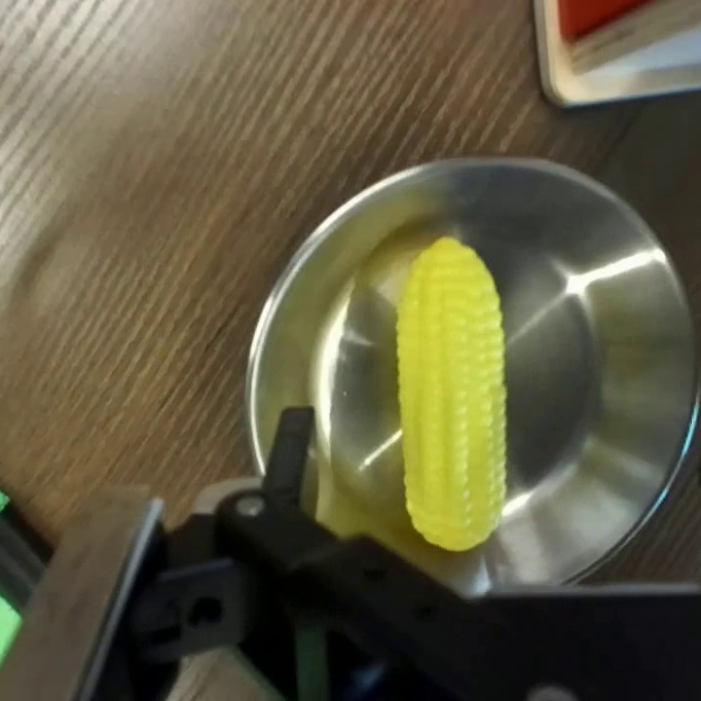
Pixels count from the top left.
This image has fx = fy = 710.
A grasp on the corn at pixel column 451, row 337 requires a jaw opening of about 0.03 m.
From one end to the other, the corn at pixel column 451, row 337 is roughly 0.09 m.
